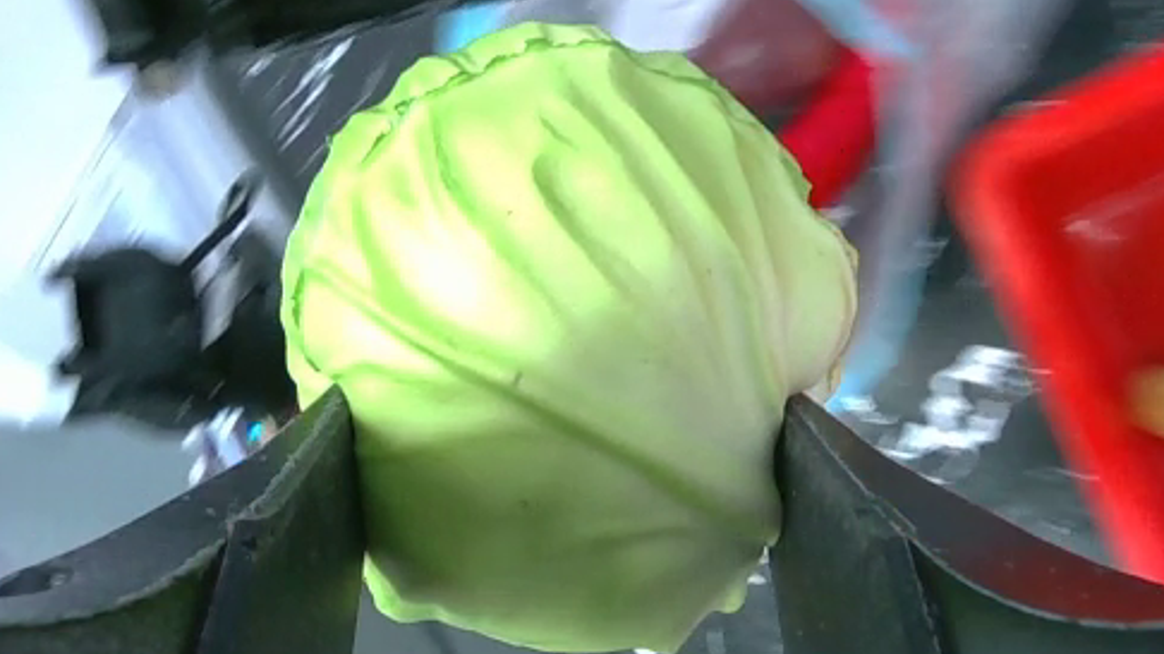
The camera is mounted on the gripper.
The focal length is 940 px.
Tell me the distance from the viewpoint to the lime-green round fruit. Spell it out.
Twelve centimetres.

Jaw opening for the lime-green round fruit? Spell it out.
Eight centimetres.

